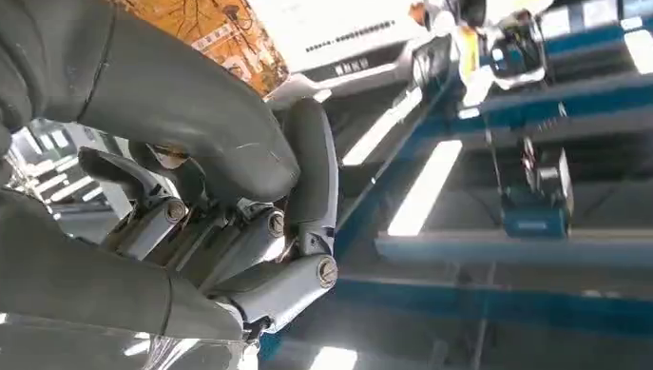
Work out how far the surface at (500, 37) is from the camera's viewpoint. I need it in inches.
73.4in.

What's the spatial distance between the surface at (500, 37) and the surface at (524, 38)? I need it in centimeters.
9.6cm.

